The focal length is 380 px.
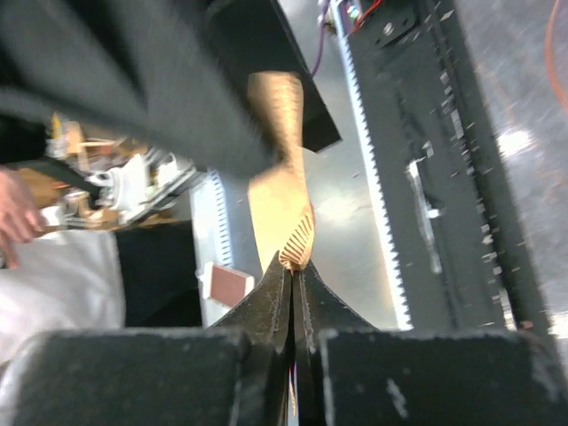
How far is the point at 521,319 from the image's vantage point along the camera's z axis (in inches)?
14.27

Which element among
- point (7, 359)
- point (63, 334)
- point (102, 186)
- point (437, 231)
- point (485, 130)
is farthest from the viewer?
point (102, 186)

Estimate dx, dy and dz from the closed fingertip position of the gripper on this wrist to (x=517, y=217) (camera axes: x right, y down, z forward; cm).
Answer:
(22.8, -1.3, 21.8)

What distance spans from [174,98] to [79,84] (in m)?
0.03

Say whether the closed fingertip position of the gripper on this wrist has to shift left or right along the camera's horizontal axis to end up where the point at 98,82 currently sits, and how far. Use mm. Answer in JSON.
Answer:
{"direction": "left", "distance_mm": 51}

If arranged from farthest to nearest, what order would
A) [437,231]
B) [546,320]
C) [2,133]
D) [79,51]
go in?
[437,231] → [546,320] → [2,133] → [79,51]

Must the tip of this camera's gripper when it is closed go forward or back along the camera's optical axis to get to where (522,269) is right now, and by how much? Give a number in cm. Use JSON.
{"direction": "forward", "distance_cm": 21.3}

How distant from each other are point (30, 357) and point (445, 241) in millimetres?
432

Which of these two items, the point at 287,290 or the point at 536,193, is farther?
the point at 536,193

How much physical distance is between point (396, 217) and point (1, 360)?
2.542 ft

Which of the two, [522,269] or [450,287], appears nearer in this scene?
[522,269]

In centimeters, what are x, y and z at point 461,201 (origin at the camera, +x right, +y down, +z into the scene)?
(19.1, -1.2, 40.4)

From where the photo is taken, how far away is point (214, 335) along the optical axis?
0.04 meters

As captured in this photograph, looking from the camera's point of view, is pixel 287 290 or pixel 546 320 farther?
pixel 546 320

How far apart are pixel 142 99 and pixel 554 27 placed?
406mm

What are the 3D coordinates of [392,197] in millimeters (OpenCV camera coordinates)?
(134, -19, 467)

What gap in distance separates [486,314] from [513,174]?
14.4 cm

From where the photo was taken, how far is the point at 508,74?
37.3cm

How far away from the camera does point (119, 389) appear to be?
0.03 metres

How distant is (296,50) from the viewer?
0.17 metres

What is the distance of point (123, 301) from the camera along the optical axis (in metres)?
0.93

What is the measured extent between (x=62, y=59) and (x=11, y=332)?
852mm

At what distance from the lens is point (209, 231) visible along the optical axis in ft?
2.61

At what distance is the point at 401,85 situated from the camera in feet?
1.52

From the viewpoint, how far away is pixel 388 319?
1.537ft

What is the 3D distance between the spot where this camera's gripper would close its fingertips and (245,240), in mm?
555

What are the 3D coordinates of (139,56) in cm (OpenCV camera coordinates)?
(-3.5, -3.8, 9.4)
